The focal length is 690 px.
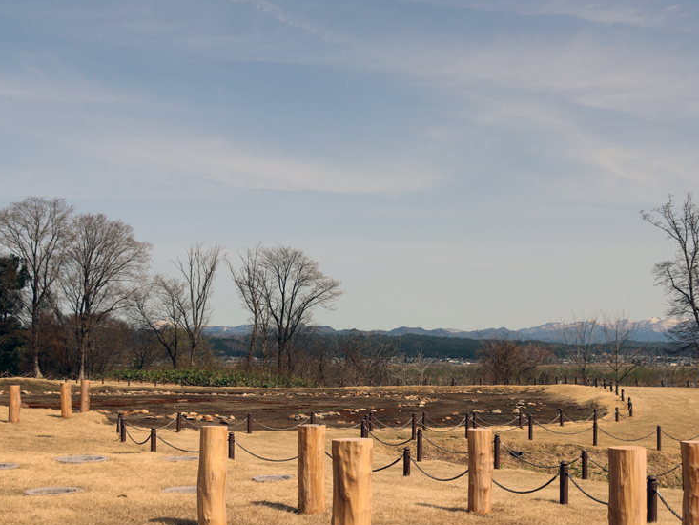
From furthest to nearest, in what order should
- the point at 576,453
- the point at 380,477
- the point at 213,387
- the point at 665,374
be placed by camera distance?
the point at 665,374 → the point at 213,387 → the point at 576,453 → the point at 380,477

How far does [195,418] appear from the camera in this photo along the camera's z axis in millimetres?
24908

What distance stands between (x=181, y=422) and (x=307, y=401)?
1448 centimetres

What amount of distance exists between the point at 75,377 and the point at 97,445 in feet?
129

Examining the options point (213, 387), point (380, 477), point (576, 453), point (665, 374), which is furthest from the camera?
point (665, 374)

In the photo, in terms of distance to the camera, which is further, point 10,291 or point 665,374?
point 665,374

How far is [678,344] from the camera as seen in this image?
153 ft

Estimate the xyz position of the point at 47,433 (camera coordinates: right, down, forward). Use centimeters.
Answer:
(-836, 473, 1852)

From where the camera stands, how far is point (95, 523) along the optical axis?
28.0 feet

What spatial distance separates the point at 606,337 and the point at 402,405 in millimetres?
33699

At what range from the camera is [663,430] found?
25.9 m

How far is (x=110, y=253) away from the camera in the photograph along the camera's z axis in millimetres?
52093

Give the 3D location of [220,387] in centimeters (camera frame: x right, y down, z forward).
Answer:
(-845, 817, 4455)

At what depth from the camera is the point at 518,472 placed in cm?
1605

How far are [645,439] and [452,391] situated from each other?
1960 cm

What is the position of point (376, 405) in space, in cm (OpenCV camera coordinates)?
(125, 675, 3236)

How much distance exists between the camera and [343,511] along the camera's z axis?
6055mm

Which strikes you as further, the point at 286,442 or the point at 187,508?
the point at 286,442

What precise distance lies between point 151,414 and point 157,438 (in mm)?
9233

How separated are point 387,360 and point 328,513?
180 feet

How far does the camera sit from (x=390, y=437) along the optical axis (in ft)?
69.2

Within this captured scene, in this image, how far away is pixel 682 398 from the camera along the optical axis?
3291cm

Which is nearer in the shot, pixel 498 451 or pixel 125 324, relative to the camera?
pixel 498 451
